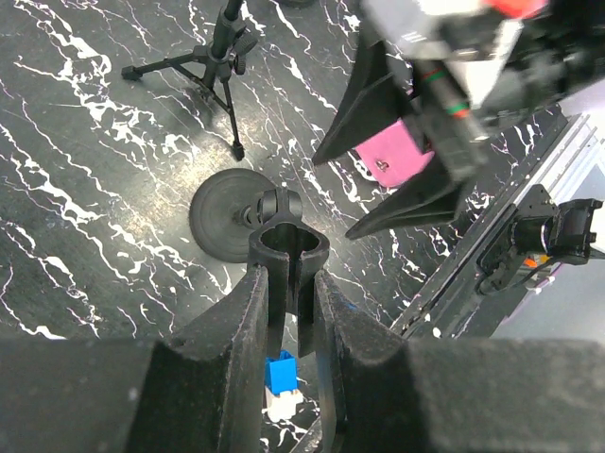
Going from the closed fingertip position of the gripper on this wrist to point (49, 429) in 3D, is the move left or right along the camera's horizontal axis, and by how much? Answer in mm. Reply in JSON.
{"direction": "left", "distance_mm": 18}

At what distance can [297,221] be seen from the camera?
15.9 cm

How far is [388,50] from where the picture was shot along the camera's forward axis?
0.737 ft

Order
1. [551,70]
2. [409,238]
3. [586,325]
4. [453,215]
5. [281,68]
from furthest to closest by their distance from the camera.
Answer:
[586,325] > [409,238] > [281,68] > [453,215] > [551,70]

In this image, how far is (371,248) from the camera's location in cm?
52.7

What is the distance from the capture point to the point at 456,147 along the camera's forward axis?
18.8 centimetres

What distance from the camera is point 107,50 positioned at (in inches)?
16.33

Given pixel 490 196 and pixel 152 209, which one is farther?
pixel 490 196

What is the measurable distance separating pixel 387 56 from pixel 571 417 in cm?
23.5

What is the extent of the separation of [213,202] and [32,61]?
0.239 m

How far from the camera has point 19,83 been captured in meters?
0.385

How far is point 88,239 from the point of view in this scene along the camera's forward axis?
0.403 meters

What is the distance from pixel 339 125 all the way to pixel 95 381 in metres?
0.264

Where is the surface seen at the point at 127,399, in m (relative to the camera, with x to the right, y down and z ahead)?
(-0.014, 0.014, 0.031)

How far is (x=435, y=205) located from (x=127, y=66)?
1.237ft

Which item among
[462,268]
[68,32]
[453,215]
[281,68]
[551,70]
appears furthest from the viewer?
[462,268]

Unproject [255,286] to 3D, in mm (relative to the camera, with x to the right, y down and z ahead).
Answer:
(-12, 18, 115)

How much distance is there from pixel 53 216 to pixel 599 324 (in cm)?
91.4

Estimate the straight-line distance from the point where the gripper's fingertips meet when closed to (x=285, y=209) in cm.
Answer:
3.1

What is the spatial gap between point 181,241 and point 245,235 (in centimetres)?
7.6

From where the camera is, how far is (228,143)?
1.509 ft

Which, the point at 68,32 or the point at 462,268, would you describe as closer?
the point at 68,32

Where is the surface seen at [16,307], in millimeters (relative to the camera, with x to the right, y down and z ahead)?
(-288, 80, 378)

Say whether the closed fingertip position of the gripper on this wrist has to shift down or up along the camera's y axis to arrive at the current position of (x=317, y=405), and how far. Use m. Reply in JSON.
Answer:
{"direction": "down", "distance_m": 0.020}

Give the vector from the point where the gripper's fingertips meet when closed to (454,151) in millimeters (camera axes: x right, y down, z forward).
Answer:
(83, -58, 40)

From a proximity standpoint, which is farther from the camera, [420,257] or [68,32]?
[420,257]

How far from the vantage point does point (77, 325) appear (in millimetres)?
397
